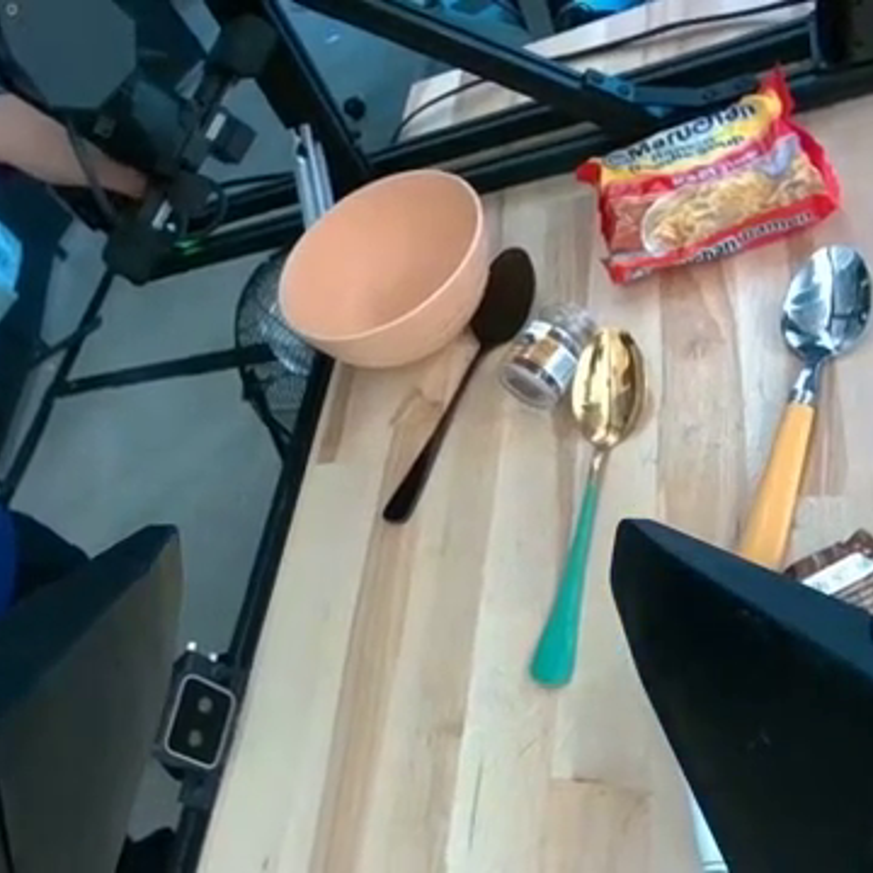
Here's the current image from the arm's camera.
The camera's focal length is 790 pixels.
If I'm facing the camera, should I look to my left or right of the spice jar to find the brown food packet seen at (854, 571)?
left

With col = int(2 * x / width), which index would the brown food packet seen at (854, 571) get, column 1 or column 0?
column 1

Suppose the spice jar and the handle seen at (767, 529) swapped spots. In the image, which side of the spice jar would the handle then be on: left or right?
left

